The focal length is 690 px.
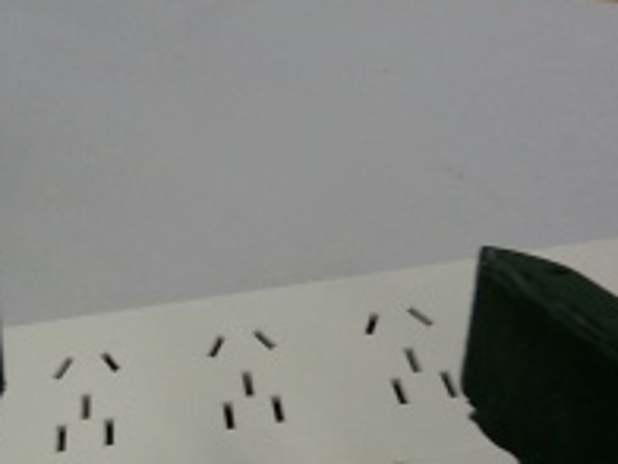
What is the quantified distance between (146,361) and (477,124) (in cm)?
19.3

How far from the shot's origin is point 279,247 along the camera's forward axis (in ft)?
0.845

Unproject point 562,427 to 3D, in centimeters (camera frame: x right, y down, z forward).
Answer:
(3.0, 2.3, 8.9)

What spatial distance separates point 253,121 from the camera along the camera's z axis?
324mm

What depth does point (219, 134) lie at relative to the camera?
31.6 cm

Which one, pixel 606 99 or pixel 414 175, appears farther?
pixel 606 99

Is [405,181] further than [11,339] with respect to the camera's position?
Yes

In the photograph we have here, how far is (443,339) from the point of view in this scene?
194 mm

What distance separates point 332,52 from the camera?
0.373 m

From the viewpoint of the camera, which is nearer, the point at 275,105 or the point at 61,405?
the point at 61,405

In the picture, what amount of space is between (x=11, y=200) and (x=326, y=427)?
18.3cm

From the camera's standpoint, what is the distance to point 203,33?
15.68 inches

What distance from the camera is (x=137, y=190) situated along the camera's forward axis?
28.5 centimetres

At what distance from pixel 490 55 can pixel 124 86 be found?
185 millimetres

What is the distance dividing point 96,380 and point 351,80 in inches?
8.60

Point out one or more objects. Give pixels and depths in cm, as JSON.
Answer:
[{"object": "power strip", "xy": [294, 418], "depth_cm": 17.4}]

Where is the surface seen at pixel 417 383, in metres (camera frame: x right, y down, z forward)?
(0.027, 0.039, 0.183)

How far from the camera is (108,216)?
0.272m
